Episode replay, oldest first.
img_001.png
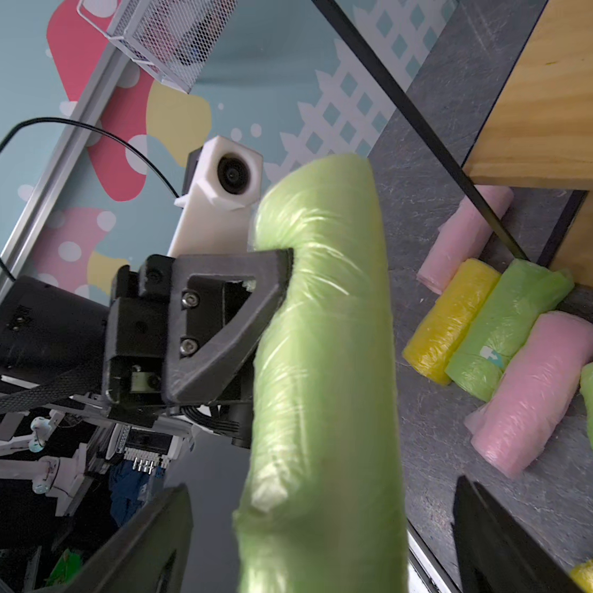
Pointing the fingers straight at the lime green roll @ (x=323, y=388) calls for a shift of 1 millimetre to the right and 28 millimetres up.
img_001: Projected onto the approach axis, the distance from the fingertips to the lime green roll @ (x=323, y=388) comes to 15 millimetres.
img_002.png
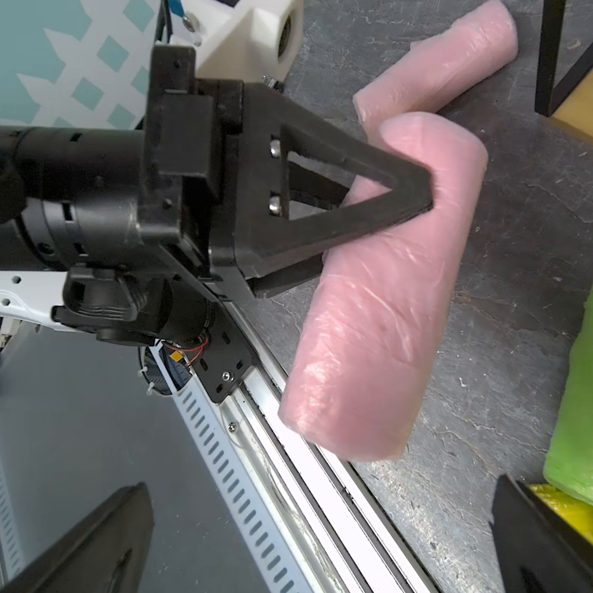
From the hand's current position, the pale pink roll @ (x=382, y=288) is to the right.
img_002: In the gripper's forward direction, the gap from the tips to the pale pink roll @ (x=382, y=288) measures 70 millimetres.
